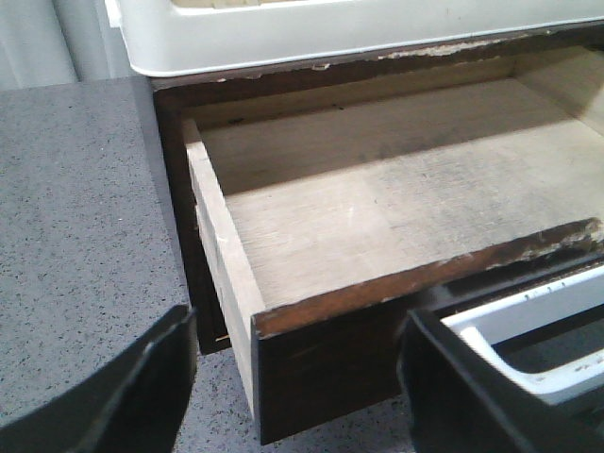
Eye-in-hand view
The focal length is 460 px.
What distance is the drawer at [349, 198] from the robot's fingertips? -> 18.6 centimetres
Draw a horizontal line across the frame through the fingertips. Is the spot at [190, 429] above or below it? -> below
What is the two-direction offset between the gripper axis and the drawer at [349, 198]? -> 3.3 centimetres to the right, 2.6 centimetres down
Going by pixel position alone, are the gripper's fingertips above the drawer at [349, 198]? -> no
